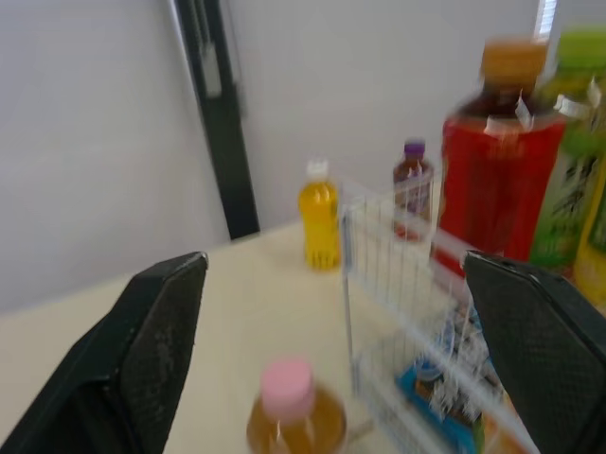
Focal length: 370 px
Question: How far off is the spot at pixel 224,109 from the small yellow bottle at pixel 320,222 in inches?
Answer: 12.6

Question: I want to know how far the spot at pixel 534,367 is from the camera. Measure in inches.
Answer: 2.8

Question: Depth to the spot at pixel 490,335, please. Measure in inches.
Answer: 3.5

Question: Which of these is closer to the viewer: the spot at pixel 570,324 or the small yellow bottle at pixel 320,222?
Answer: spot at pixel 570,324

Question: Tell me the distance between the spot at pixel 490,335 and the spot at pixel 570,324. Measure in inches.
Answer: 1.0

